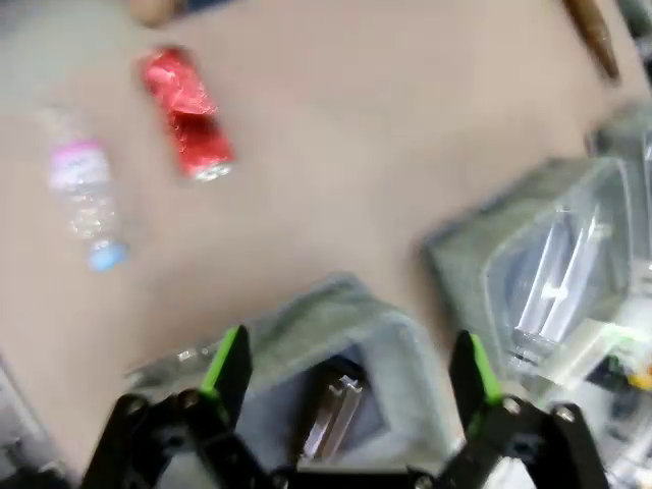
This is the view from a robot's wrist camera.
Seen from the camera, the red can near (185,126) lies at a depth of 28.4 cm.
The desk near (346,153) and the red can near (185,126) sit about 16.1 cm from each other.
The range from the camera to the desk near (346,153) is 36.6 cm.
In this image, the depth of the surface at (387,229) is roughly 38.2 cm.
With the surface at (346,455) set to zero depth, the surface at (569,91) sits at 6.1 cm.
From the lens, the surface at (503,185) is about 41.6 cm away.
The range from the camera to the surface at (252,222) is 34.8 cm.
Along the camera's viewing axis, the surface at (264,253) is 35.4 cm out.
